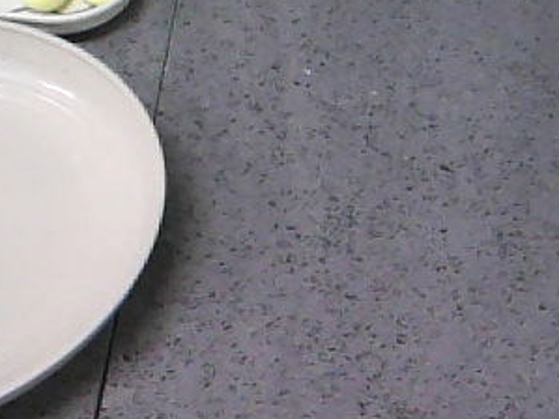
Q: Depth of point column 21, row 34 minus depth of point column 116, row 251 in millimetres? Number only.
A: 58
Q: What's the distance to point column 272, row 287 from the camera position in millimetres? Number only.
A: 329
Q: What's the camera depth reading for point column 77, row 85 in millimetres? Number only.
A: 375
Q: Is point column 496, row 101 more than 200 mm from where the picture was taken? Answer yes or no.
A: yes
Q: How far from the camera would you say point column 27, row 326 is in millimetres? Number only.
A: 313
Q: Measure how far point column 77, row 85 and point column 272, row 287 are from each other. I need it in millimetres. Number only.
A: 119
Q: Estimate depth: point column 10, row 75. I need it in millimetres. Number only.
A: 388
Q: Q: distance between point column 496, row 101 and point column 21, row 34 in millimetres? Number only.
A: 200
